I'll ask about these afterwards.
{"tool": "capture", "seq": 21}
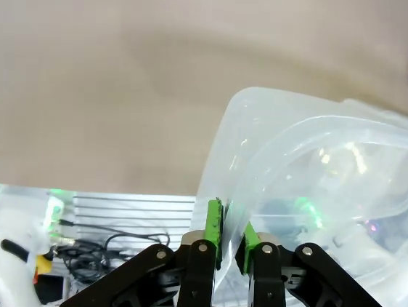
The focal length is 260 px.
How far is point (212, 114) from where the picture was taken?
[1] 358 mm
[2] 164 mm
1
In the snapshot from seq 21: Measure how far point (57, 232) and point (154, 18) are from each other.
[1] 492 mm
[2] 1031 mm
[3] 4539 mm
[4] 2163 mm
1
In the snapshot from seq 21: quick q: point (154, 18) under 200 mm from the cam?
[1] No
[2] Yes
1
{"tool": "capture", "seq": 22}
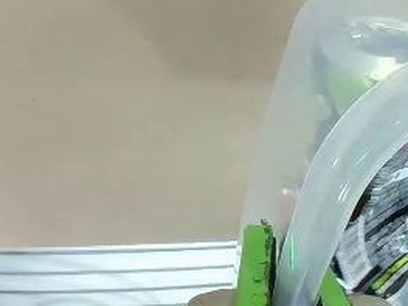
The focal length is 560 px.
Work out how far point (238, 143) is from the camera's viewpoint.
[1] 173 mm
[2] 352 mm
2
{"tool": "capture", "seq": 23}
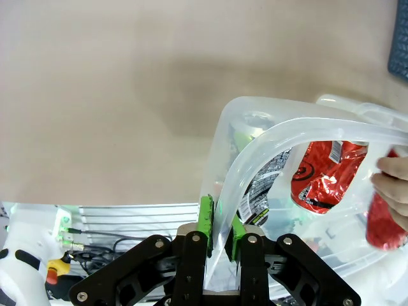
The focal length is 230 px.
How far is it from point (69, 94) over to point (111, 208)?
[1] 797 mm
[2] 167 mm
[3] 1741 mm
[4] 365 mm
4
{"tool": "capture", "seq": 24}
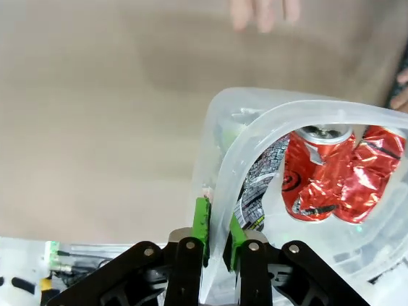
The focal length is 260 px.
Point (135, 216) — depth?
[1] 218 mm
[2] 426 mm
2
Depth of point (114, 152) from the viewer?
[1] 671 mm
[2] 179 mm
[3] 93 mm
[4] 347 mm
4
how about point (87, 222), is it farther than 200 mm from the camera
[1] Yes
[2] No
1
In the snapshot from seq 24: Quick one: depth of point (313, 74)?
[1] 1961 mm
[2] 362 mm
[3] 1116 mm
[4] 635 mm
2
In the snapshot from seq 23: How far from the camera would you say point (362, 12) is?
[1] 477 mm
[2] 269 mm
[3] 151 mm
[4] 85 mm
2
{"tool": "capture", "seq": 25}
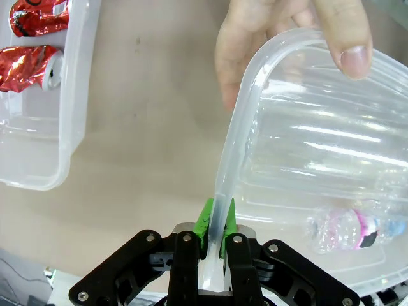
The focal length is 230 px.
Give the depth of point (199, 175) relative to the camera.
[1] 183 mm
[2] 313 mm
2
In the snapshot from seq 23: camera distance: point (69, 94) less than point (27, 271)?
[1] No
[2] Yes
2
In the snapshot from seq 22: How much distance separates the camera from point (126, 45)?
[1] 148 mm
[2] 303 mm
2
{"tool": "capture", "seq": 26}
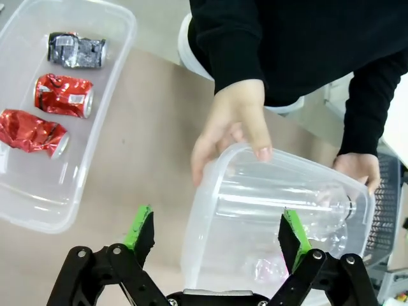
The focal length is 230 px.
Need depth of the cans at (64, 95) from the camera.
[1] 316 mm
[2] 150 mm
1
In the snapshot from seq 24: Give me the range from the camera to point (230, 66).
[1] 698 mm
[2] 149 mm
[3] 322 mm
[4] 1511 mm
3
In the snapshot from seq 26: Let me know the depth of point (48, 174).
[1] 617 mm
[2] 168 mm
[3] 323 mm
3
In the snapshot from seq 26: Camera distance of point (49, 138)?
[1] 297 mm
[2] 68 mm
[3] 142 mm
1
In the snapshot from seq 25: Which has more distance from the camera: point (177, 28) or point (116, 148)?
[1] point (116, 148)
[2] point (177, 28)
1
